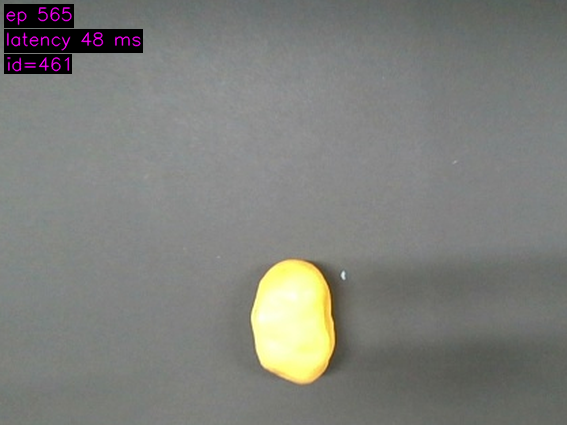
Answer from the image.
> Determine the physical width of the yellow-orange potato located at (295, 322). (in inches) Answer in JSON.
{"estimate_in": 2.4}
